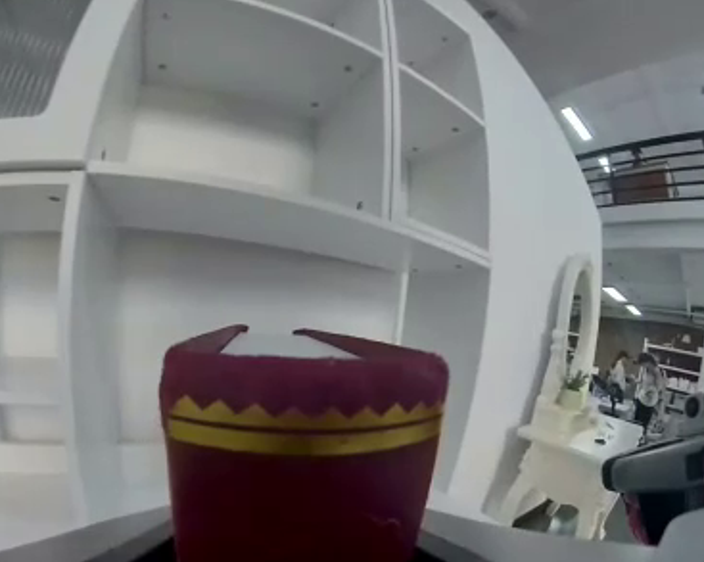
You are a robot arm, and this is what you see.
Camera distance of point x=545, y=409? ~1.168 m
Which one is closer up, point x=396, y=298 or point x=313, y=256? point x=313, y=256
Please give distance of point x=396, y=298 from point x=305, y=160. ~0.428 m
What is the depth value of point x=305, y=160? ~0.663 m
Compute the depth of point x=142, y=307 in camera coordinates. ~0.474 m
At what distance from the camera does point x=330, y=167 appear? ~0.603 m
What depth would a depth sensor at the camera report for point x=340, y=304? ~0.729 m
